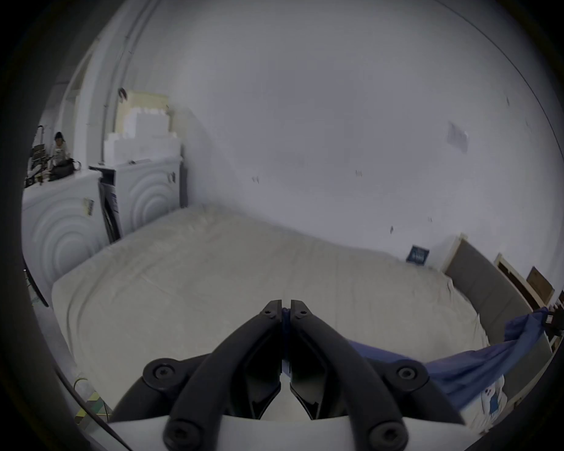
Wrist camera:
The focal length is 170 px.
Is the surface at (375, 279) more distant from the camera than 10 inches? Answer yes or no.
Yes.
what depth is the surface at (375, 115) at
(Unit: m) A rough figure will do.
Somewhere near 0.80 metres.
